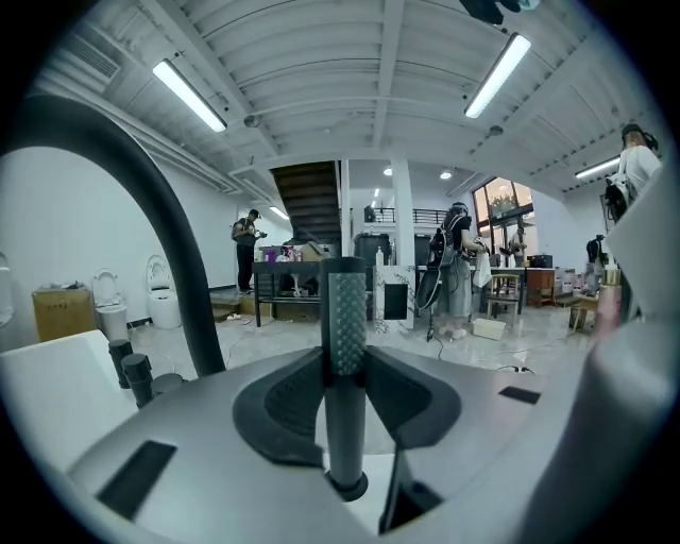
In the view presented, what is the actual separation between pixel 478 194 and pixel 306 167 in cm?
754.8

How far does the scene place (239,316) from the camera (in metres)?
2.141

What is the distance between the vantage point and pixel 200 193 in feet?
7.530

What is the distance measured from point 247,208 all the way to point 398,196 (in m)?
3.808

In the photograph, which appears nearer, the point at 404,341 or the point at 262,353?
the point at 262,353

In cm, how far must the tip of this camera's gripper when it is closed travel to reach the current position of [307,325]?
206.9

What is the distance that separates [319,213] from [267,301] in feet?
7.997

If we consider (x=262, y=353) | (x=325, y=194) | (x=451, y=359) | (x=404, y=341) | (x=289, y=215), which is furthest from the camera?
(x=289, y=215)

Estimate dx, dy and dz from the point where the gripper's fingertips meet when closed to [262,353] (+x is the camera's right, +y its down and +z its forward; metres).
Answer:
(-0.713, 0.690, 1.155)

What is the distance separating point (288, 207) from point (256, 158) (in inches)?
50.36

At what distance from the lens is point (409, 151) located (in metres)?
2.116

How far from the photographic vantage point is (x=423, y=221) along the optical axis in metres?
6.547

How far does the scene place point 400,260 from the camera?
85.42 inches

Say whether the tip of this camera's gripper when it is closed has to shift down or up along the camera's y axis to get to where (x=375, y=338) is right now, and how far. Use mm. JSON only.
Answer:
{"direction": "down", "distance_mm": 668}

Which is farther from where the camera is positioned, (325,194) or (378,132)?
(325,194)

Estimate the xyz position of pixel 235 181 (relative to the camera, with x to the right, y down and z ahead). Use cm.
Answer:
(-215.7, -183.7, 265.5)

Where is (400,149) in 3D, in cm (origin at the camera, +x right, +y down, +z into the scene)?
(94.5, -196.4, 212.0)

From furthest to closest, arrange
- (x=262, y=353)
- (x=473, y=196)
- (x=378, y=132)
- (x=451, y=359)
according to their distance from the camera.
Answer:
(x=473, y=196) > (x=378, y=132) > (x=262, y=353) > (x=451, y=359)

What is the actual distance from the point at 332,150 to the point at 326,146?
14.8 cm

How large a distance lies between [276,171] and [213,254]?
2.109 metres

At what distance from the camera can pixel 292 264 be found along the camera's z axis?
5.959 ft

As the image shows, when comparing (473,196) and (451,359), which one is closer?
(451,359)

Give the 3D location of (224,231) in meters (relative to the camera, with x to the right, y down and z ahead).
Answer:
(-2.628, -0.904, 3.089)

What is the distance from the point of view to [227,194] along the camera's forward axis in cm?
306.7

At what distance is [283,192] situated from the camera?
3.102 m

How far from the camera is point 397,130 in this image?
72.71 inches

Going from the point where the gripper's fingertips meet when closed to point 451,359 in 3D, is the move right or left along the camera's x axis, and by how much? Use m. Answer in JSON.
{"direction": "right", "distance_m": 0.919}
